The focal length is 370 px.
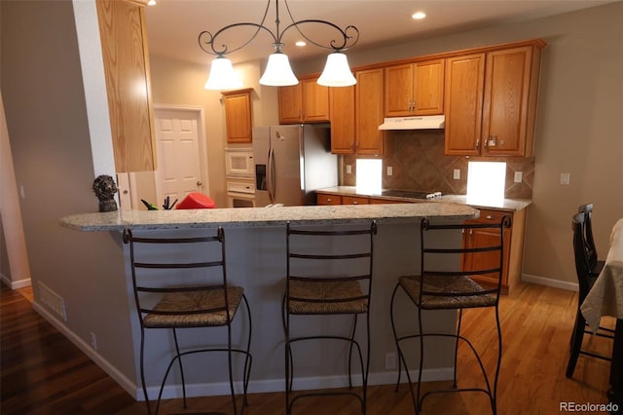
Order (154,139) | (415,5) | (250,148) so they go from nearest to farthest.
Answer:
1. (154,139)
2. (415,5)
3. (250,148)

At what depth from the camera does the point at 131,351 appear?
7.11 feet

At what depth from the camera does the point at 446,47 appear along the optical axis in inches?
160

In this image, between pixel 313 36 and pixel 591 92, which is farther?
pixel 313 36

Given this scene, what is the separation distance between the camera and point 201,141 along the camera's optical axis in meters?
5.59

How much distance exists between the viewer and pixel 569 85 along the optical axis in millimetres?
3441

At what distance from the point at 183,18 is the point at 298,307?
10.1 feet

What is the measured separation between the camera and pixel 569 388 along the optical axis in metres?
2.23

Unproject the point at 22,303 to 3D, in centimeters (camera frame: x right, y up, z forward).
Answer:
(-284, -94, 361)

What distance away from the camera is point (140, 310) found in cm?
169

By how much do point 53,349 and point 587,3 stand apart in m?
5.19

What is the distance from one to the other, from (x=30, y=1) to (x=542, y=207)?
4.58 m

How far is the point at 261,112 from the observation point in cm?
521

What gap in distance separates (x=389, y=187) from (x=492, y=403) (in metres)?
3.01

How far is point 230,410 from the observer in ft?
6.80

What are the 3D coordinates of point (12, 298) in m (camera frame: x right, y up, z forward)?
(-3.05, -0.93, 3.73)

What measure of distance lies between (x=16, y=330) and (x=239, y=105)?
3.74 meters

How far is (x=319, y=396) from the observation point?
7.18ft

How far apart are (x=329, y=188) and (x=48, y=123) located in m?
3.12

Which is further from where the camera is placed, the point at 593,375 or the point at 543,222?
the point at 543,222

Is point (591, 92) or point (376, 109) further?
point (376, 109)

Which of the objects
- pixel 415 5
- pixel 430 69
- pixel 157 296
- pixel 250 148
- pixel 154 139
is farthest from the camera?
pixel 250 148

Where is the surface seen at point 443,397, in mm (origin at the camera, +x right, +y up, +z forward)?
(778, -1123, 2164)
